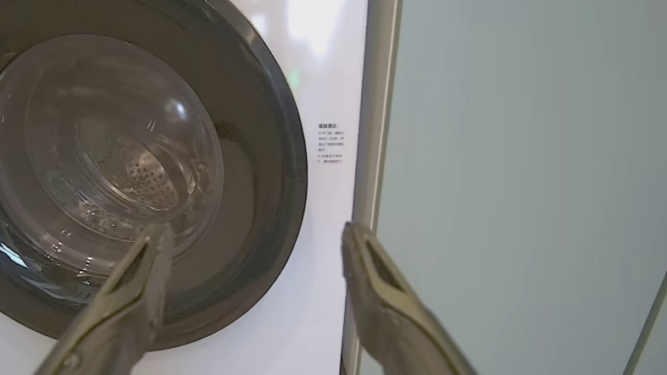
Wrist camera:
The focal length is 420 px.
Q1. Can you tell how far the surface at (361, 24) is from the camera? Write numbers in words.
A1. forty-six centimetres

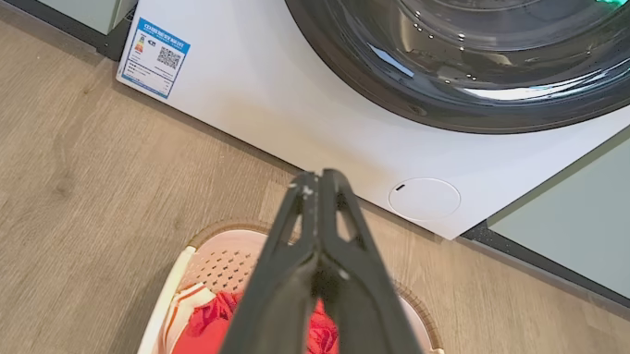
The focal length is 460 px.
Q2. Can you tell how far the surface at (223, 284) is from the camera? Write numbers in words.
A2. fifty-one centimetres

